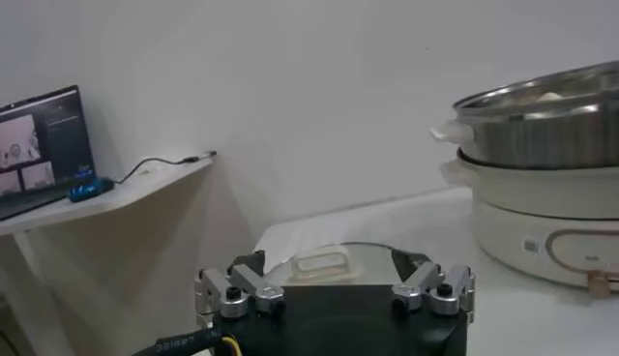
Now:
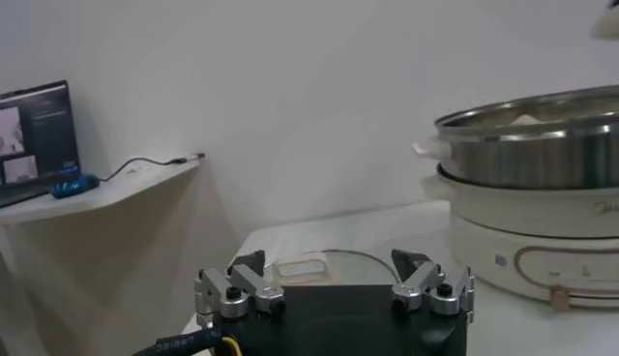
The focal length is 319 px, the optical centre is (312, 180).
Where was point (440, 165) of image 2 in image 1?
[460, 150]
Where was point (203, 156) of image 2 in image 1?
[215, 154]
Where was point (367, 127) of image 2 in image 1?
[379, 115]
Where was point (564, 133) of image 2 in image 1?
[596, 108]
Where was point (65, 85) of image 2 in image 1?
[76, 90]
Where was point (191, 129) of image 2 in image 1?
[202, 127]
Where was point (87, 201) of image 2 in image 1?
[102, 204]
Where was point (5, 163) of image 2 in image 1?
[23, 169]
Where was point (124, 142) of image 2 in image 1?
[136, 144]
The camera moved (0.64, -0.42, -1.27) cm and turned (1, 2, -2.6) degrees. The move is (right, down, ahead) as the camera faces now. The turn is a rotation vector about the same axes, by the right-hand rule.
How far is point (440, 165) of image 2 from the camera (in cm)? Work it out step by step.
In image 1: (460, 150)
Lens distortion: small
Corrected for the turn = (460, 150) rotated by (-1, -2, 2.6) degrees = (448, 162)
Disparity in x = 448 - 440 = 8 px, too small to triangulate
Depth by eye ≈ 48.8 cm
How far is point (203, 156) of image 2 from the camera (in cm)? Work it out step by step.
In image 1: (215, 154)
Lens distortion: small
Corrected for the turn = (215, 154) rotated by (-1, -2, 2.6) degrees = (204, 155)
Disparity in x = 204 - 203 = 1 px, too small to triangulate
Depth by eye ≈ 81.3 cm
